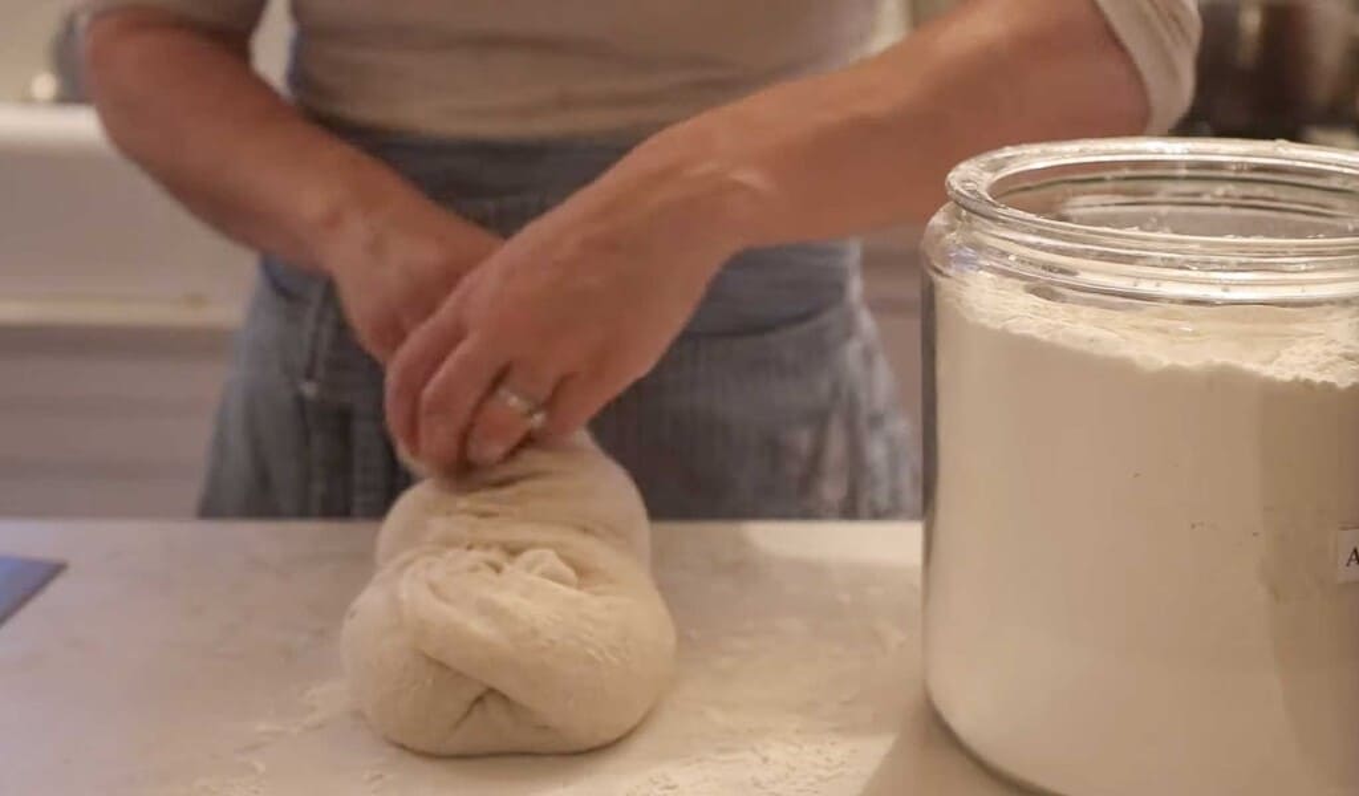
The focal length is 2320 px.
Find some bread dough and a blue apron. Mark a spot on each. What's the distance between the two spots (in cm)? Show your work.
Bread dough: pixel (512, 610), depth: about 102.4 cm
Blue apron: pixel (673, 431), depth: about 139.2 cm
Difference in the image plane: about 10.1 cm
Depth difference = 139.2 - 102.4 = 36.8 cm
Distance = sqrt(difference in the image plane^2 + depth difference^2) = sqrt(10.1^2 + 36.8^2) = 38.2 cm
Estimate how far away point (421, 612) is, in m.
1.028
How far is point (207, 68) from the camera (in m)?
1.345
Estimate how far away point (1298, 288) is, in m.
0.928
